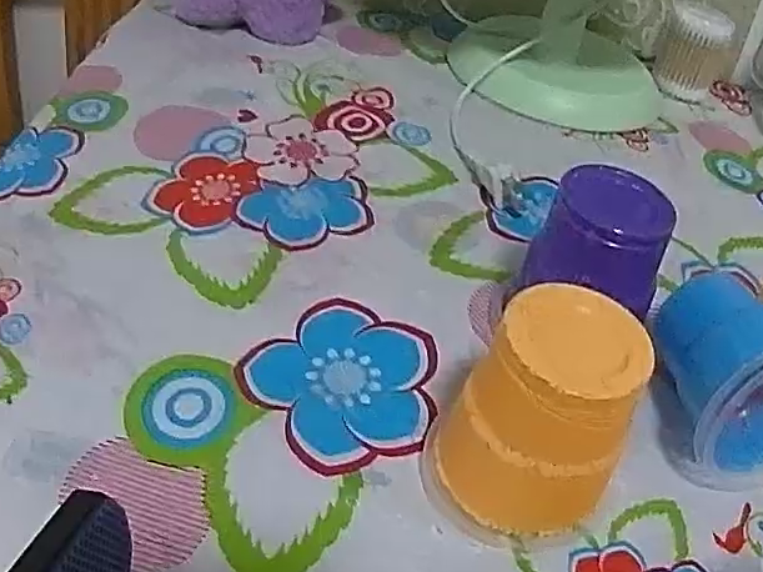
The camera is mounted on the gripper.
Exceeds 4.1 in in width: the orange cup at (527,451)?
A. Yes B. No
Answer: B
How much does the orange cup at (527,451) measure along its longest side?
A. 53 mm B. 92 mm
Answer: B
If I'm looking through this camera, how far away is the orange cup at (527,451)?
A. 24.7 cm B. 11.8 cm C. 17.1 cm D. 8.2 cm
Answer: A
